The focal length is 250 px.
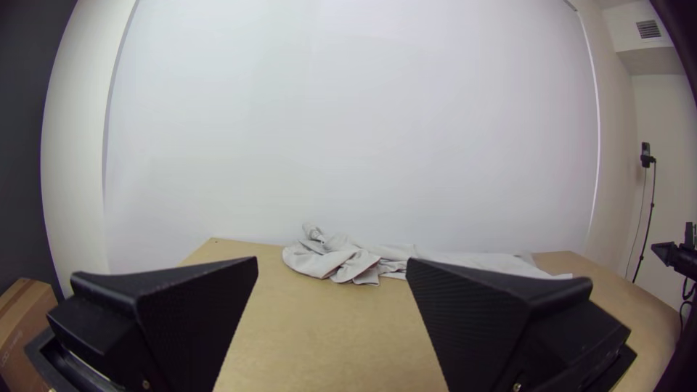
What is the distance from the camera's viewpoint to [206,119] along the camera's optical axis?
501mm

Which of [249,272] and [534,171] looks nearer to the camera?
[249,272]

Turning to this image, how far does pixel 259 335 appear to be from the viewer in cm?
26.0

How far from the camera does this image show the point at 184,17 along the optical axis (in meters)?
0.439

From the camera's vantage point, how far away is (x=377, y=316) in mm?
326

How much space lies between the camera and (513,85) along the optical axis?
54.7 cm

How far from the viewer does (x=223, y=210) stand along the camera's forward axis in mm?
542

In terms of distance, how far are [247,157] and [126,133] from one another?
14.64 inches

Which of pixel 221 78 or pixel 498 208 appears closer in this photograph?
pixel 221 78

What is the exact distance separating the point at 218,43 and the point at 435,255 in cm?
74.7

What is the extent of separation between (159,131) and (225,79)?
0.209 meters

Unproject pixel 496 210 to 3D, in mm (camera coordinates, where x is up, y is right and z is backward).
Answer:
(-34, 465, -606)

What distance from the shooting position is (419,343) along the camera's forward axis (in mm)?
266

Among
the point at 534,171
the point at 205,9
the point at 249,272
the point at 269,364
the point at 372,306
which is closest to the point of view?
the point at 249,272

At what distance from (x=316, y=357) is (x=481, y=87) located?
0.706 meters

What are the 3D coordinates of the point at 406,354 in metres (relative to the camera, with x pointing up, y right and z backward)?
(-0.184, 0.087, -0.245)

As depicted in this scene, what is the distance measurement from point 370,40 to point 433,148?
0.988ft

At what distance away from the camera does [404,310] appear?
0.346 m

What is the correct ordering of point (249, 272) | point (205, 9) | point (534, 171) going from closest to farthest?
point (249, 272) → point (205, 9) → point (534, 171)

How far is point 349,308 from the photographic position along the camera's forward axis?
0.344 metres

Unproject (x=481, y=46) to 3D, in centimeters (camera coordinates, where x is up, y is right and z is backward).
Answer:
(43.1, 42.1, -51.9)

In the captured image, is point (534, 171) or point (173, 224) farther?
point (534, 171)

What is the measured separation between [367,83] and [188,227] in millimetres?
542
